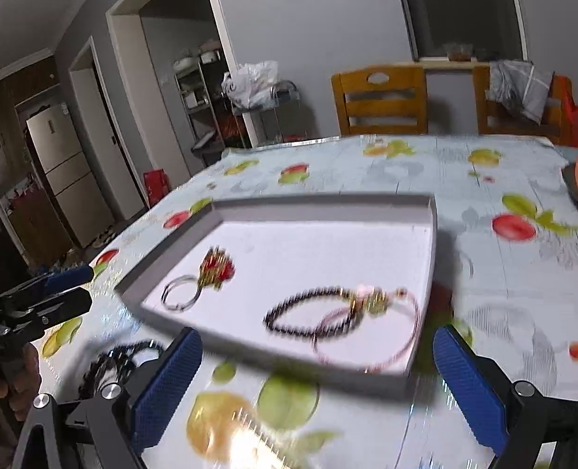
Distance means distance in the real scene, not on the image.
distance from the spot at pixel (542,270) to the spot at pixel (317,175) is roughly thirty-seven centimetres
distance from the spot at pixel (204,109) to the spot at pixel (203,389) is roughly two hundred seventy-four centimetres
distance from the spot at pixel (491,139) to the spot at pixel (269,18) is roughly one hundred twenty-five centimetres
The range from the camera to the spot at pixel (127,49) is one hundred seventy-eight centimetres.
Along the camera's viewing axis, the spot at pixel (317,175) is forty-eight centimetres out.
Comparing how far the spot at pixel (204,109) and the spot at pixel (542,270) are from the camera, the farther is the spot at pixel (204,109).
